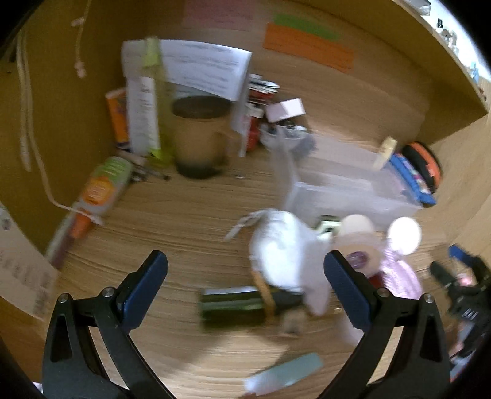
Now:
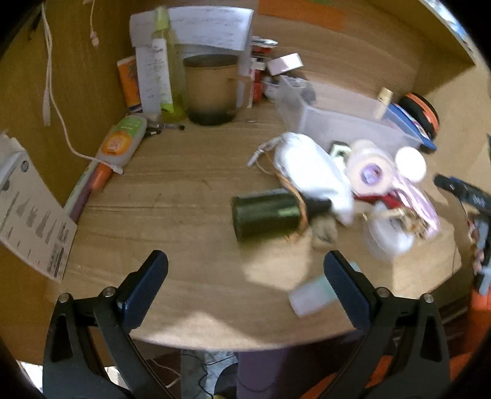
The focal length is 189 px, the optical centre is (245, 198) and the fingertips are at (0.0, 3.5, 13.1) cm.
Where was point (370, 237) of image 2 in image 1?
[342, 328]
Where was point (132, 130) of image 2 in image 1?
[114, 177]
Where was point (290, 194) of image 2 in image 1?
[258, 292]
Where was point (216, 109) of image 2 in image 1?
[203, 163]
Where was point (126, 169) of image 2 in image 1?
[107, 220]
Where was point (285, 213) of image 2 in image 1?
[251, 308]
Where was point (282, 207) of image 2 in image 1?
[247, 304]
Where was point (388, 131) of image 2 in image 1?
[384, 200]
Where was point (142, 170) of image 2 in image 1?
[122, 226]
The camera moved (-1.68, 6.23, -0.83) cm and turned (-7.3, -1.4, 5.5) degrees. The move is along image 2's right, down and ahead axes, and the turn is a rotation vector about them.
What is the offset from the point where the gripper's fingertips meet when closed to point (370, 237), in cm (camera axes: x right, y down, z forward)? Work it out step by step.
In image 1: (342, 328)
Lens distortion: too large to triangulate
Depth by eye ≈ 15.8 cm
Right of the camera ≈ 12.6 cm
Down from the camera ≈ 3.9 cm
Offset = (right, down, depth) - fingertips = (12.6, 3.9, 15.8) - (0.0, 3.5, 13.1) = (12.6, 0.4, 2.7) cm
Is that point where the fingertips would close? no
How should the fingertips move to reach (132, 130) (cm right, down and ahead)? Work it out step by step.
In image 1: (114, 177)
Lens distortion: too large to triangulate
Depth by eye ≈ 24.1 cm
Right of the camera ≈ -17.6 cm
Down from the camera ≈ -10.5 cm
Offset = (right, down, depth) - fingertips = (-17.6, -10.5, 24.1) - (0.0, 3.5, 13.1) = (-17.6, -14.0, 11.0) cm
Is that point where the fingertips would close? no
